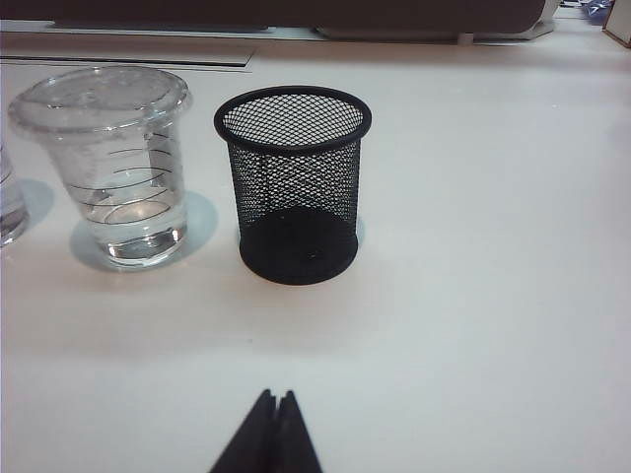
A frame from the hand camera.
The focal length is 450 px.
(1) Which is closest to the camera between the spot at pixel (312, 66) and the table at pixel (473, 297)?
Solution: the table at pixel (473, 297)
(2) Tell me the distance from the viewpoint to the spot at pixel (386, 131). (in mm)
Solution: about 461 mm
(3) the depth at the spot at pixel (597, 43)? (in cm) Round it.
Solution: about 71 cm
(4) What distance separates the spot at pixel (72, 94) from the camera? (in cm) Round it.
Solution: about 26 cm
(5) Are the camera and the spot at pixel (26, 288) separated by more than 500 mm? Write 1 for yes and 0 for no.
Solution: 0
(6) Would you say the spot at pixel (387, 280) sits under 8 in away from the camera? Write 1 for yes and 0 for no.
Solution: 0
